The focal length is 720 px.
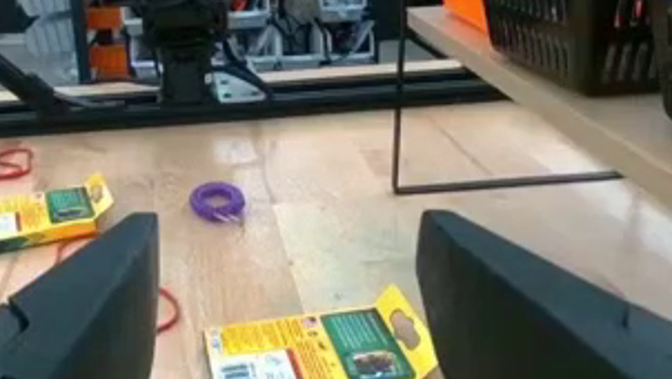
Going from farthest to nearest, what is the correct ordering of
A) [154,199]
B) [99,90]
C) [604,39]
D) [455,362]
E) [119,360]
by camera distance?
[99,90]
[154,199]
[604,39]
[455,362]
[119,360]

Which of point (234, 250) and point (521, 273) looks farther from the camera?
point (234, 250)

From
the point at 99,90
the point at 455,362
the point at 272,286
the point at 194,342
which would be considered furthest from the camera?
the point at 99,90

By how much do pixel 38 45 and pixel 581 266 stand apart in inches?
107.38

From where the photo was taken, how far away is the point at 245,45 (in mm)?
2366

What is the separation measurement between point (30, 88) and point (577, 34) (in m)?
0.567

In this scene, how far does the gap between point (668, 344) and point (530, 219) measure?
1.608 feet

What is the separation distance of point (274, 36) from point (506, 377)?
236.7cm

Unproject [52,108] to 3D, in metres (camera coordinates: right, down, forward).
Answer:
(-0.295, -0.083, 0.713)

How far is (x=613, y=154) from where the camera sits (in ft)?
0.949

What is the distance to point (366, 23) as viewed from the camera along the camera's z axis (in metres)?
2.387

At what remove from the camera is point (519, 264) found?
0.091m

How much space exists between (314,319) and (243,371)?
0.058m

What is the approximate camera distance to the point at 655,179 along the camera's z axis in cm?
26.4

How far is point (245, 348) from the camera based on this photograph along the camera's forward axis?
15.17 inches

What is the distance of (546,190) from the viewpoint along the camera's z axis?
60.1 cm

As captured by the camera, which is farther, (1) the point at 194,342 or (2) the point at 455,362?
(1) the point at 194,342

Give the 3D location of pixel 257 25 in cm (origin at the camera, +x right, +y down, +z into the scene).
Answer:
(-26.4, -54.2, 234.9)

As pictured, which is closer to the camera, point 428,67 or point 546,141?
point 546,141

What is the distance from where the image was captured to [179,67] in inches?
28.96

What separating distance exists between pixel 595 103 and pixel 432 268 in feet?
0.782

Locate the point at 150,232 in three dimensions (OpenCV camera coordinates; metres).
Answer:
(-0.025, 0.006, 0.094)

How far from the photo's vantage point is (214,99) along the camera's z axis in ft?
2.488
